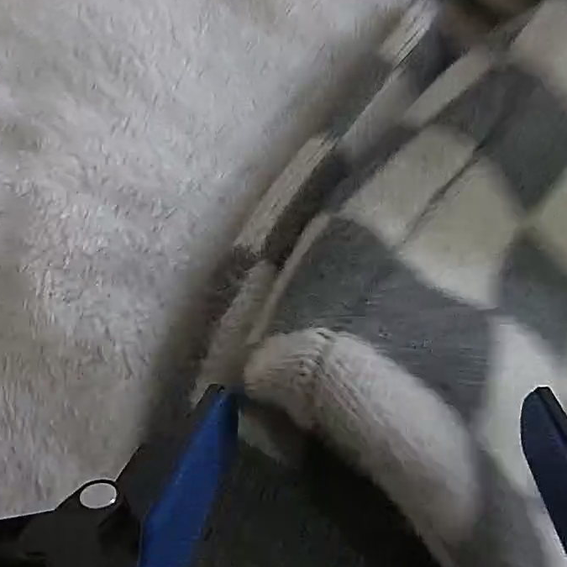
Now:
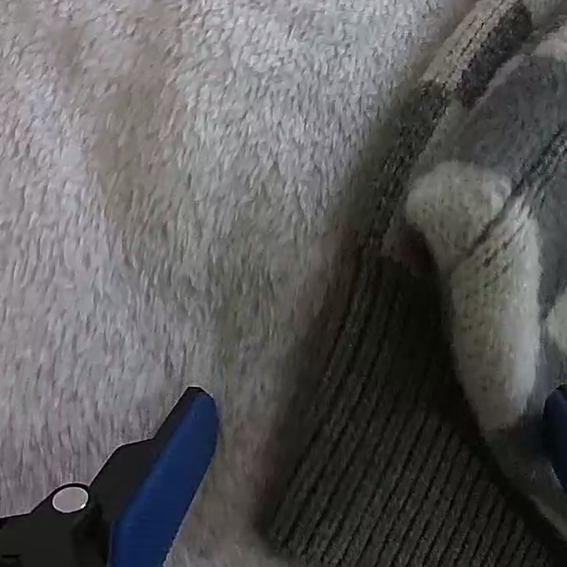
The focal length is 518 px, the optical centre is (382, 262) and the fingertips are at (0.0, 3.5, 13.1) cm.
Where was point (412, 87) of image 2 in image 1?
[224, 251]
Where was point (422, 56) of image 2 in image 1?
[238, 215]
